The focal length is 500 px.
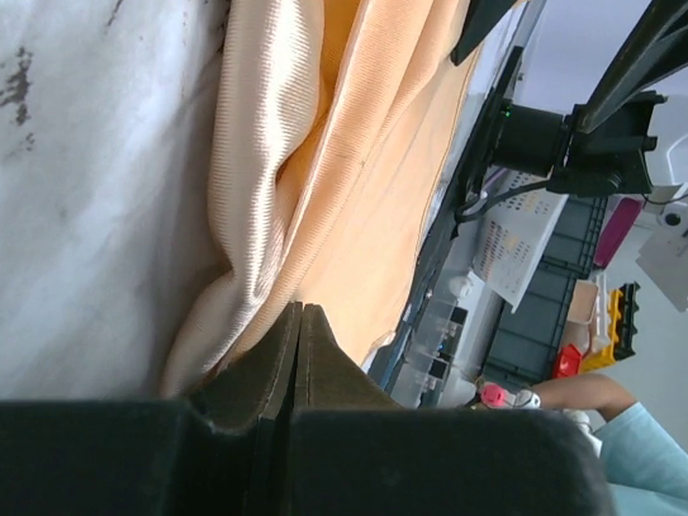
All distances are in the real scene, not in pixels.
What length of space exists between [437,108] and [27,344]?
22.4 cm

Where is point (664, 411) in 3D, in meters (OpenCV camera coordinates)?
(1.473, 0.705, 2.333)

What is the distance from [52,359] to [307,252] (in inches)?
2.83

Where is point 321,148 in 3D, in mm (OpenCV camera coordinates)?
(-6, -27, 123)

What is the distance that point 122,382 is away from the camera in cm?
8.7

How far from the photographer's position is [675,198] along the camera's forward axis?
82.2cm

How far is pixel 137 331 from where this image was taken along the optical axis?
87 mm

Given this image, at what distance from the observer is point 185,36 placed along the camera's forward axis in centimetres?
7.4

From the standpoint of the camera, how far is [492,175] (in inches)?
21.64

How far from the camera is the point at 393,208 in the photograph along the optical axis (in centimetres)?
23.1

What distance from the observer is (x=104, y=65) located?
0.202 ft

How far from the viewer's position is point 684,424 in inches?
90.64

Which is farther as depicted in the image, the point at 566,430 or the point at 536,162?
the point at 536,162

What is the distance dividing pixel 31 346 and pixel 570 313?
261.6cm

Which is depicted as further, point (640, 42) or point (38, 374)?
point (640, 42)

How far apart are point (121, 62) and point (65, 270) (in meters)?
0.03

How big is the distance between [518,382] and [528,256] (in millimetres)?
1638

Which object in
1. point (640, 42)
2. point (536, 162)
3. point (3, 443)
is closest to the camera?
point (3, 443)

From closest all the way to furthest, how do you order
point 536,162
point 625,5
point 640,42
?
point 640,42
point 536,162
point 625,5

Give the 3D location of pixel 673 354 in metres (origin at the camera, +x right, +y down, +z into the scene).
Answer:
(1.577, 0.461, 2.430)

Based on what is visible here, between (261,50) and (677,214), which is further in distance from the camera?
(677,214)

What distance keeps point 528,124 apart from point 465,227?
0.17m

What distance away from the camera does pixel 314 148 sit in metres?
0.12
